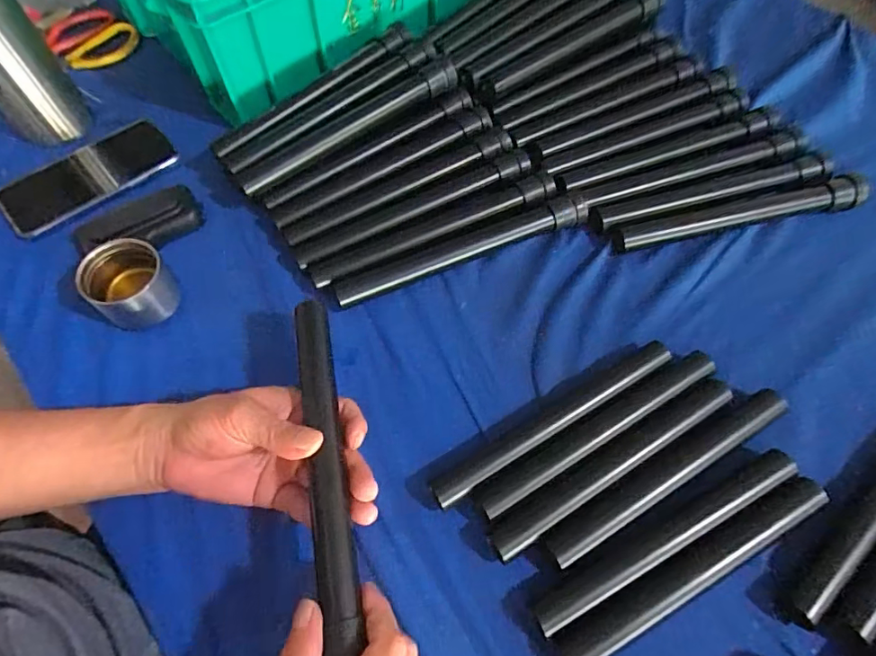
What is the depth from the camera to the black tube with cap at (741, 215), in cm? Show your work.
Edges: (615, 246), (869, 186)
Actual size parallel to the image plane: about 25.2 cm
Apparent size = sqrt((869 - 615)^2 + (246 - 186)^2) = 261 px
Focal length: about 500 px
Distance = focal length * actual size / apparent size = 500 * 25.2 / 261 = 48.3 cm
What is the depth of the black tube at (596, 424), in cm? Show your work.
Edges: (479, 507), (704, 356)
Actual size parallel to the image plane: about 21.1 cm
Apparent size = sqrt((704 - 479)^2 + (507 - 356)^2) = 271 px
Distance = focal length * actual size / apparent size = 500 * 21.1 / 271 = 38.9 cm
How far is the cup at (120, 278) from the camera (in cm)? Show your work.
Edges: (74, 284), (177, 284)
Actual size parallel to the image plane: about 8.7 cm
Apparent size = 177 - 74 = 103 px
Distance = focal length * actual size / apparent size = 500 * 8.7 / 103 = 42.2 cm
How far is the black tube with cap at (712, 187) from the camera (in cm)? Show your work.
Edges: (597, 220), (828, 161)
Actual size parallel to the image plane: about 23.2 cm
Apparent size = sqrt((828 - 597)^2 + (220 - 161)^2) = 238 px
Distance = focal length * actual size / apparent size = 500 * 23.2 / 238 = 48.7 cm
